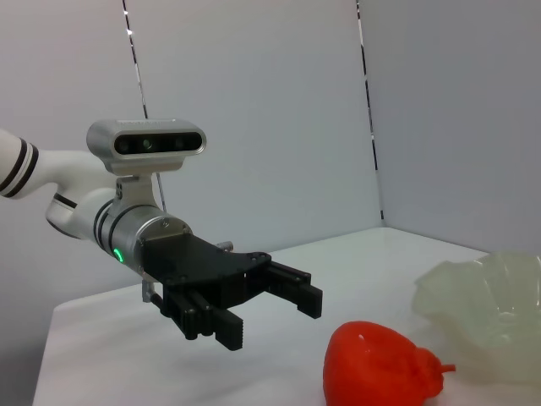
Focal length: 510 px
Compute the norm of the vector from the surface at [322, 230] to the orange seen at [379, 369].
A: 0.59 meters
B: 0.29 meters
A
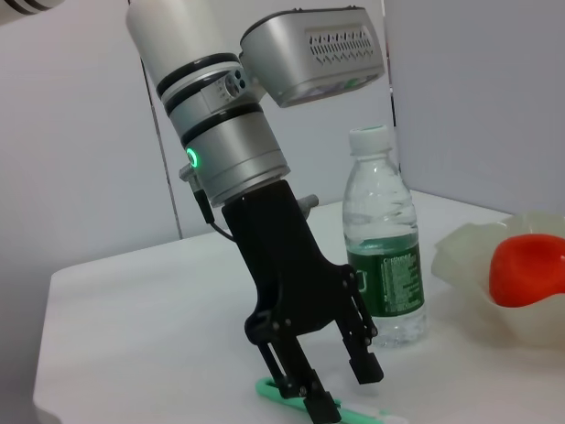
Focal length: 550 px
Compute the norm of the vector from the orange seen at [536, 270] to the bottle seen at [385, 260].
A: 0.12 meters
B: 0.47 meters
C: 0.24 meters
A
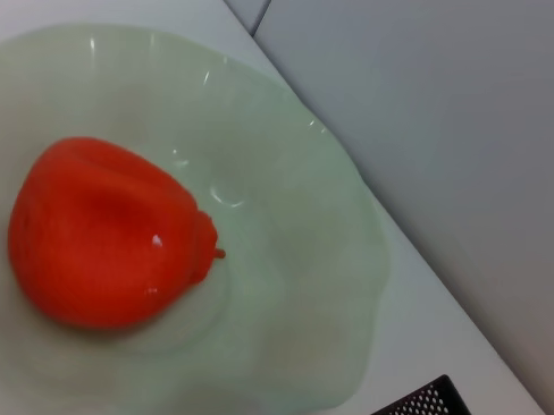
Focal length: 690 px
Compute the norm of the vector from the surface at [233, 49] to the plate seen at [319, 298].
A: 0.38 meters
B: 0.20 meters
B
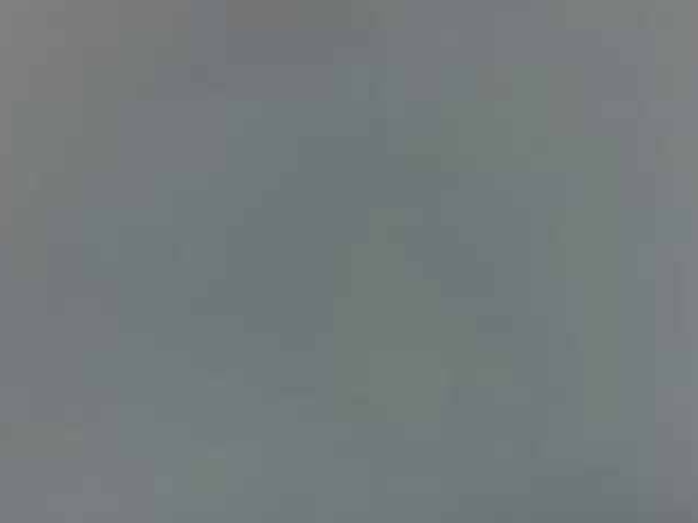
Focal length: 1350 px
Compute the norm of the vector from the surface at [457, 52] to the surface at [383, 340].
A: 0.05 meters
B: 0.02 meters
C: 0.03 meters
A
